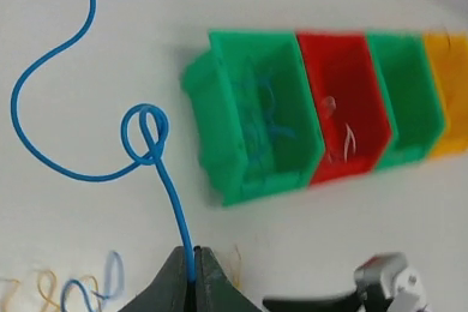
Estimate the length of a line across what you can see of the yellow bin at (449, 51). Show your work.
Physical span ~ 18.3 cm
Edges: (454, 35), (459, 153)
Span in pixels = sqrt((459 - 454)**2 + (153 - 35)**2) = 118 px
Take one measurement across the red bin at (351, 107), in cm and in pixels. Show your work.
Physical span ~ 18.1 cm
Edges: (339, 33), (353, 174)
Span in pixels = sqrt((353 - 339)**2 + (174 - 33)**2) = 142 px
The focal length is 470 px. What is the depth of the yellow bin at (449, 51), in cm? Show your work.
Distance = focal length * physical span / span in pixels = 470 * 18.3 / 118 = 72.9 cm
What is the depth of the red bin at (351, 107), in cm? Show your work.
Distance = focal length * physical span / span in pixels = 470 * 18.1 / 142 = 59.9 cm
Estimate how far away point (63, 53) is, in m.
0.48
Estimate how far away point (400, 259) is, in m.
0.36
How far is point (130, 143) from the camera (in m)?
0.50
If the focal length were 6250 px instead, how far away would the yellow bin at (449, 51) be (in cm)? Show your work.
Distance = focal length * physical span / span in pixels = 6250 * 18.3 / 118 = 969.3 cm
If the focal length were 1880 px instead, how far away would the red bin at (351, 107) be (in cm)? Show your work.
Distance = focal length * physical span / span in pixels = 1880 * 18.1 / 142 = 239.6 cm
